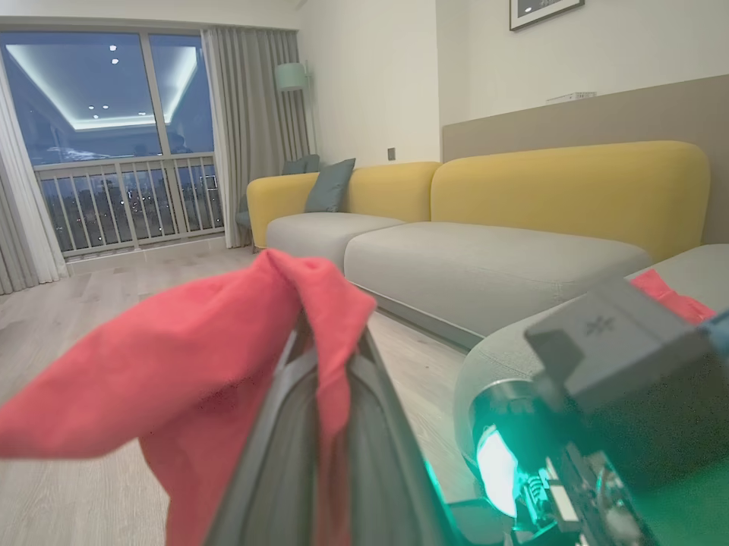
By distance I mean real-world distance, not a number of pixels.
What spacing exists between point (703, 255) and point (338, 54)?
341.6 cm

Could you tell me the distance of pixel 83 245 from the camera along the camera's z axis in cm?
332.2

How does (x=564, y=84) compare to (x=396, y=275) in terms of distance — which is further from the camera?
(x=564, y=84)

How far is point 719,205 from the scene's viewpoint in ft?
4.520

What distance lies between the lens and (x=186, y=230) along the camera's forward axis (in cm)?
398.6

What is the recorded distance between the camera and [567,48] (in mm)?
2082

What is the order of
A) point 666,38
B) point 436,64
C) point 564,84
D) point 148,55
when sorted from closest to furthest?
point 666,38 < point 564,84 < point 436,64 < point 148,55

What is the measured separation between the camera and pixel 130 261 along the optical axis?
3460 mm

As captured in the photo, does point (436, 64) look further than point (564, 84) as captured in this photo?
Yes

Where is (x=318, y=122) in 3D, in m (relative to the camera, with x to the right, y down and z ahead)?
(-0.522, -1.696, 4.102)

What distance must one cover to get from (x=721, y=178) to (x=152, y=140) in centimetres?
433.5

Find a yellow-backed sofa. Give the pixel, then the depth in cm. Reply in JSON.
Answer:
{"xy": [565, 182], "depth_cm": 154.1}

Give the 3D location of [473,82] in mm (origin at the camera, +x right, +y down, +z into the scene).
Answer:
(776, -1369, 2654)

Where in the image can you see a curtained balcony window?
(109, 152)

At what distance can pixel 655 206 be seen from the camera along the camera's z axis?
4.219 ft

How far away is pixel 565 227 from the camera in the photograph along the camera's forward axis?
1566mm

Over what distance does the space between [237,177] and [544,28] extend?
3009 millimetres

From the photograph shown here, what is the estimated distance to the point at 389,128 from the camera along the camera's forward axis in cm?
308.6

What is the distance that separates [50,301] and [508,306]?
2982 millimetres
